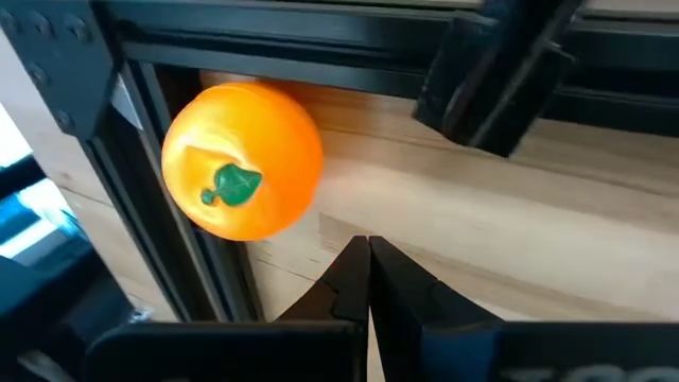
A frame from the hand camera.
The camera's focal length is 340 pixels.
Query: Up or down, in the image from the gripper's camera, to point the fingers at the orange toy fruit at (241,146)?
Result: Needs to go up.
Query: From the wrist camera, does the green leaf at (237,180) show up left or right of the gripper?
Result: Should be left.
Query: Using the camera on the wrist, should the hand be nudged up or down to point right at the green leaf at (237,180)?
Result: Direction: up.
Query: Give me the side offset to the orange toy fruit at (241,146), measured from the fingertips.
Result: 3.7 centimeters left, roughly.
